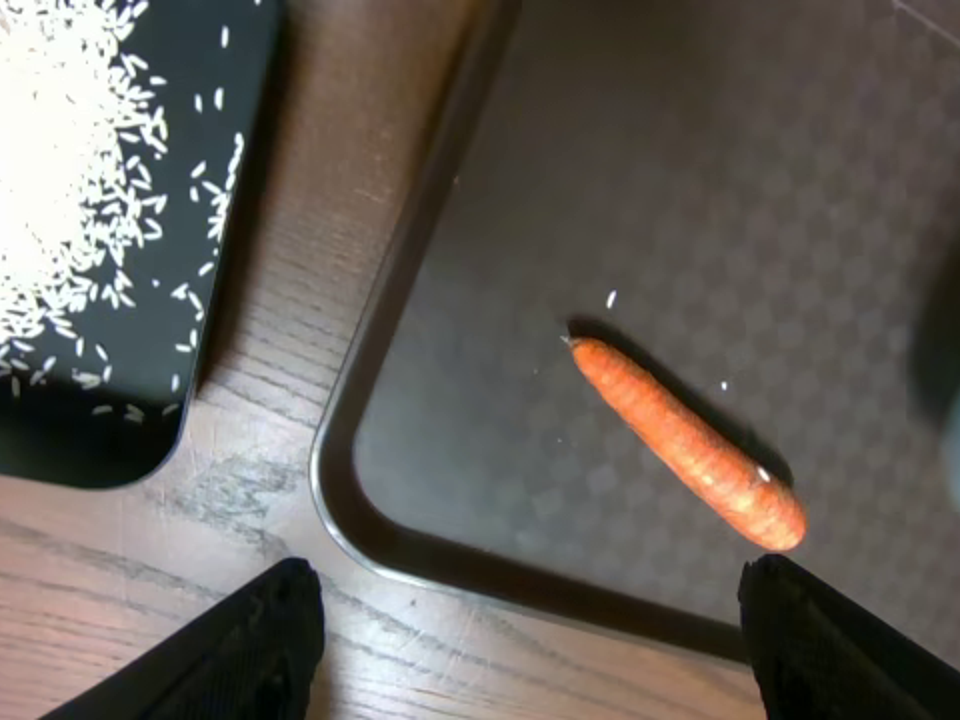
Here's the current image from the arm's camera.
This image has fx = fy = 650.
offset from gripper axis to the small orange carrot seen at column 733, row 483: 0.082 meters to the right, 0.086 meters down
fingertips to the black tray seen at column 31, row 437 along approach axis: 0.115 meters
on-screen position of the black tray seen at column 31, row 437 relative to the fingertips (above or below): above
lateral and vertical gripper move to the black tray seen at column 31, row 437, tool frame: 0.170 meters to the left, 0.048 meters down
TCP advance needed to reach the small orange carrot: 0.142 meters
